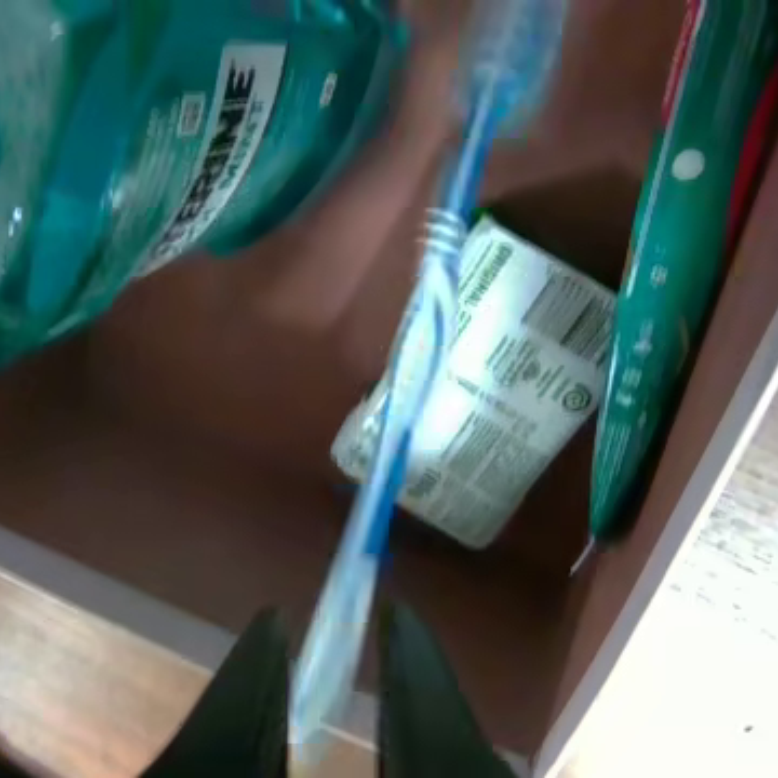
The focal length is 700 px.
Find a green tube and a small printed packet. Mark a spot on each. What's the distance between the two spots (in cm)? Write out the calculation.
Green tube: pixel (673, 282), depth ~ 14.6 cm
Small printed packet: pixel (495, 400), depth ~ 18.8 cm
Gap in the image plane ~ 3.7 cm
Depth gap = 18.8 - 14.6 = 4.2 cm
Straight-line distance = sqrt(gap in the image plane**2 + depth gap**2) = sqrt(3.7**2 + 4.2**2) = 5.6 cm
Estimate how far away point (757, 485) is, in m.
0.199
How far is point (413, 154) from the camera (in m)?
0.197
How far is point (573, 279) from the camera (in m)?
0.170
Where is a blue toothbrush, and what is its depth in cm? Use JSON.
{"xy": [426, 303], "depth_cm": 18.5}
